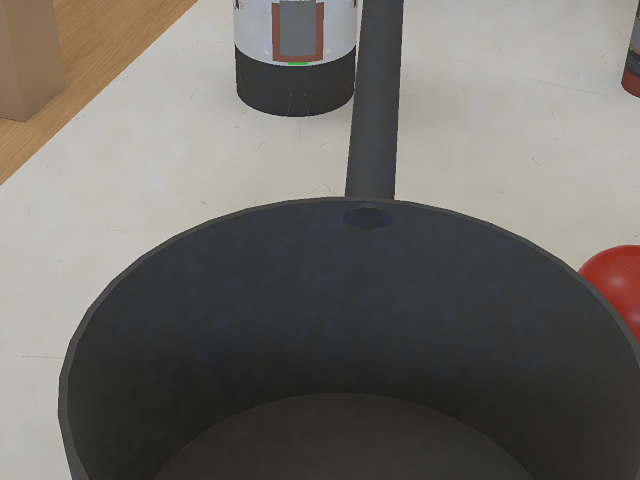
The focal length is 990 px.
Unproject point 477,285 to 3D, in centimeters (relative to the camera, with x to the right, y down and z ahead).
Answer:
(6.7, 1.9, 42.0)

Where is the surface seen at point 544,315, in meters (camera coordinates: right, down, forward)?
(0.091, 0.031, 0.399)

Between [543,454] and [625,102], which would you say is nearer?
[543,454]

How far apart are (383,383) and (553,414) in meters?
0.09

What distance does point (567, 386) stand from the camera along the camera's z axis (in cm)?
39.7

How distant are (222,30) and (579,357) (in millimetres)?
515

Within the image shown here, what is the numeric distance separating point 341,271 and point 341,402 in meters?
0.07

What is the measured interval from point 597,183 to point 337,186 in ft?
0.55

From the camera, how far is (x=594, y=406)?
0.38 meters

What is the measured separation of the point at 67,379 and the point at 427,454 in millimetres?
186

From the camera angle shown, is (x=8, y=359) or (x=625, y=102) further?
(x=625, y=102)

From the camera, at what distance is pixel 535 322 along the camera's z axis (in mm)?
404

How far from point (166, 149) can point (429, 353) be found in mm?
284

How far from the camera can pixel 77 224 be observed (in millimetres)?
594

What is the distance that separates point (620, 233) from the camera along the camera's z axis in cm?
59.4

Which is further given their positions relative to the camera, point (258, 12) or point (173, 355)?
point (258, 12)

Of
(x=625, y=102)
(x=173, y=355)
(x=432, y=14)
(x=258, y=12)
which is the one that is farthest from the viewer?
(x=432, y=14)

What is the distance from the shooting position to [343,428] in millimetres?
461

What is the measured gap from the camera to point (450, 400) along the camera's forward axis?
46.2cm

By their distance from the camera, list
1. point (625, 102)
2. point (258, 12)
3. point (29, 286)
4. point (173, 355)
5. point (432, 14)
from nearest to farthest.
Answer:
point (173, 355)
point (29, 286)
point (258, 12)
point (625, 102)
point (432, 14)

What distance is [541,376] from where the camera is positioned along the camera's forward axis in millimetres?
412

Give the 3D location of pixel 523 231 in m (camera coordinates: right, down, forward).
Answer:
(0.123, -0.005, 0.594)

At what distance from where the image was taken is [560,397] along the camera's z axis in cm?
40.4
